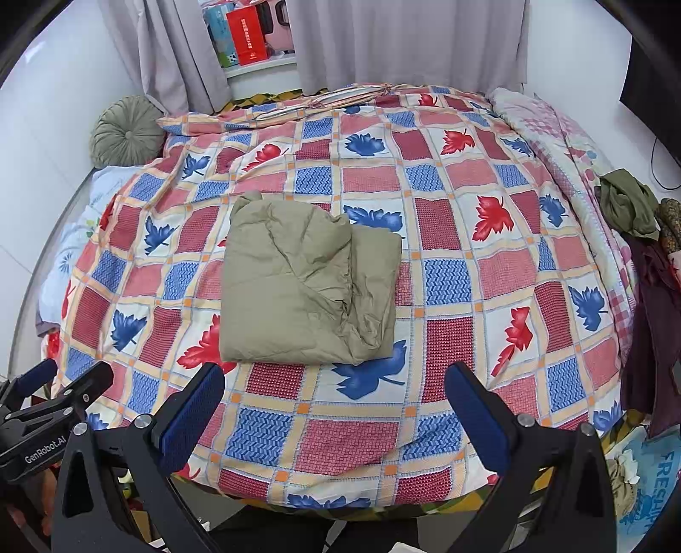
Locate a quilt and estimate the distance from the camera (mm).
(447, 264), 500 millimetres
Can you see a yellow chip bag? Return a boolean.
false
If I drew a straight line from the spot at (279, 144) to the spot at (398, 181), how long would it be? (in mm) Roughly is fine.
385 millimetres
